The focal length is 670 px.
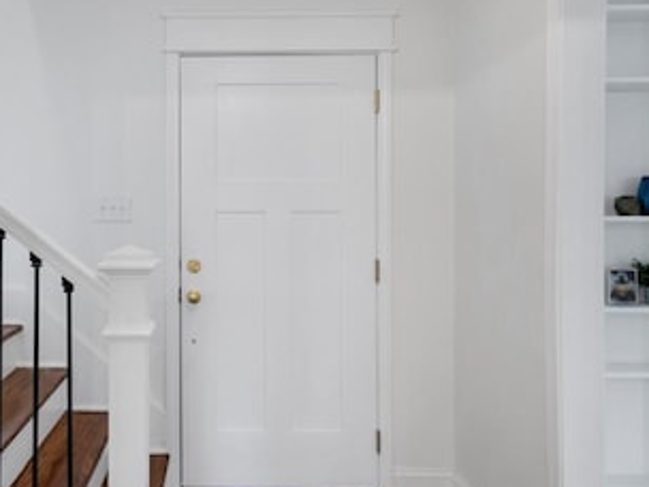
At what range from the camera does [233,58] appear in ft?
10.1

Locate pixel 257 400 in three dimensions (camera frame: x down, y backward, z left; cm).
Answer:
(72, -316, 33)

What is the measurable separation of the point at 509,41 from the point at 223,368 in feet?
6.01

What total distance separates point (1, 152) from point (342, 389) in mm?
1933

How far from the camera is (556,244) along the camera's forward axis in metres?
2.33

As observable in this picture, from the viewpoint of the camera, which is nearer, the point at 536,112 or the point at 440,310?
the point at 536,112

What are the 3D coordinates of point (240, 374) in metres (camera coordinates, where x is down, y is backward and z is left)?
(0.61, -3.15, 0.41)

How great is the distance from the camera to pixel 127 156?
300 cm

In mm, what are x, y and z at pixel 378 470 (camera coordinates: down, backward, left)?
(1043, -3279, -223)

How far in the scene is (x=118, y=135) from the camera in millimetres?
2990

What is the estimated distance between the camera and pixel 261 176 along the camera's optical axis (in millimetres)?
3118

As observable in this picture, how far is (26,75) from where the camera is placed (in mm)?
2894

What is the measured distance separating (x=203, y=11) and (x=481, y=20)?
3.96 ft

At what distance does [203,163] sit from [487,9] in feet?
4.46

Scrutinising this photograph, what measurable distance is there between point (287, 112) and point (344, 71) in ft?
1.08

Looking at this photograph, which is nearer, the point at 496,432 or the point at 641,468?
the point at 496,432

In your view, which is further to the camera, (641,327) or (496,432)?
(641,327)

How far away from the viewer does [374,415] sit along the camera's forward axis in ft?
10.7

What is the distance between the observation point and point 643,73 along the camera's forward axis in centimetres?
332

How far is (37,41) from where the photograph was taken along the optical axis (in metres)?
2.90

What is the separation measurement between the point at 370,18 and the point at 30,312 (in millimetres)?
2091
